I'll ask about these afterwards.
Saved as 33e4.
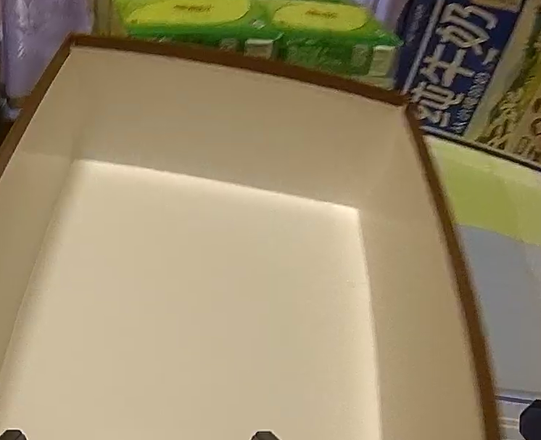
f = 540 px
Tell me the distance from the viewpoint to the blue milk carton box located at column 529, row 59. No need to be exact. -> Roughly 20 in.
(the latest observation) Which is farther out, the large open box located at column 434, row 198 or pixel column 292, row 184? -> pixel column 292, row 184
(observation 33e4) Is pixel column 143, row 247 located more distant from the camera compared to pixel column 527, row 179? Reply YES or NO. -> NO
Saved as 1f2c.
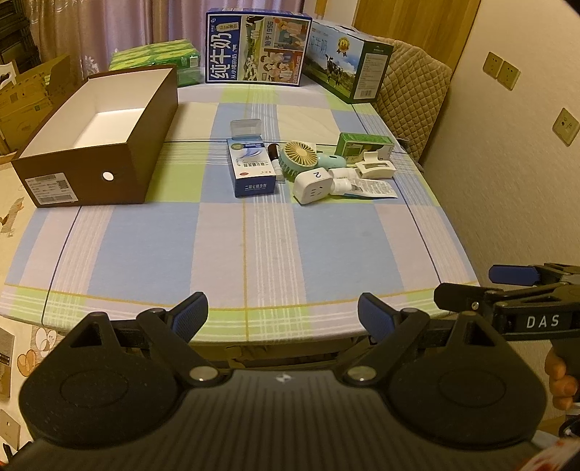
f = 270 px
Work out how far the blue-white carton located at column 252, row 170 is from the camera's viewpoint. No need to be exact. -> 16 in, roughly.
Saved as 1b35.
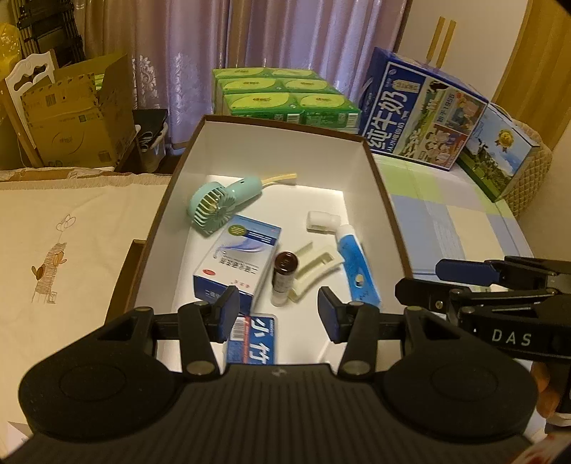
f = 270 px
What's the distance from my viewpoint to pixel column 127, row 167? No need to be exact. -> 40 in, roughly.
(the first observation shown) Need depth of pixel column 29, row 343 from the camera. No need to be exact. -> I'd estimate 12 in.
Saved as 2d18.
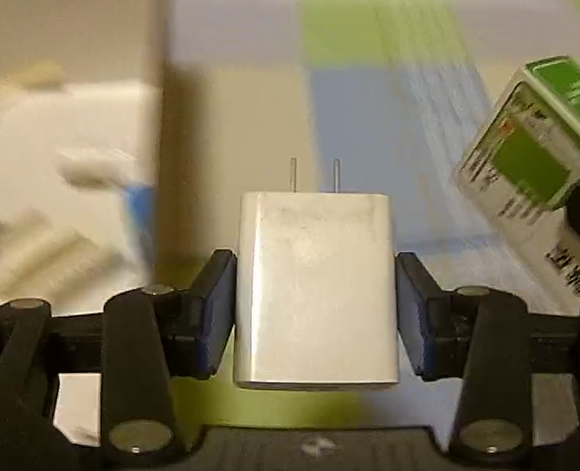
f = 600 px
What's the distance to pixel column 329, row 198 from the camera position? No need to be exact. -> 6 in.
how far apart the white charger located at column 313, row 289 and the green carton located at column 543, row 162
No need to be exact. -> approx 4 in
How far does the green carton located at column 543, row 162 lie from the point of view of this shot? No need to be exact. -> 7 in, roughly.
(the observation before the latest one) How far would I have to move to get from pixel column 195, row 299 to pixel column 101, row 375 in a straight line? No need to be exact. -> I get 11 in.
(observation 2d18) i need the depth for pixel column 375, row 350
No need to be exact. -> It's roughly 5 in from the lens.
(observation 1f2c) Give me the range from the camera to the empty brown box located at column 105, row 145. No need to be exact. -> Somewhere near 12 in.
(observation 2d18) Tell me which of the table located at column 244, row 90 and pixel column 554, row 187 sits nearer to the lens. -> Pixel column 554, row 187 is closer.
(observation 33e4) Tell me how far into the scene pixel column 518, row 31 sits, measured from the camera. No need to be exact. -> 19 in from the camera.
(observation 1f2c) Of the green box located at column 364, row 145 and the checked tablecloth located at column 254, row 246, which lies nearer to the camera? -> the checked tablecloth
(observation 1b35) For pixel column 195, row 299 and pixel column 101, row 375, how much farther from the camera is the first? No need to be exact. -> It's 10 in deeper.
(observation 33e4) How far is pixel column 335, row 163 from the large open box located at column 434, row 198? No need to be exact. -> The distance is about 5 in.
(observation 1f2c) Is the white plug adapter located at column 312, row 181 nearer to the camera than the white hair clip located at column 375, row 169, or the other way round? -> It's the white plug adapter.
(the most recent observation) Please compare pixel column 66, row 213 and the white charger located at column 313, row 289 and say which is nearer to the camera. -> Closer: the white charger located at column 313, row 289
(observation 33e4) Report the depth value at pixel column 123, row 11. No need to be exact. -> Roughly 17 in from the viewpoint.
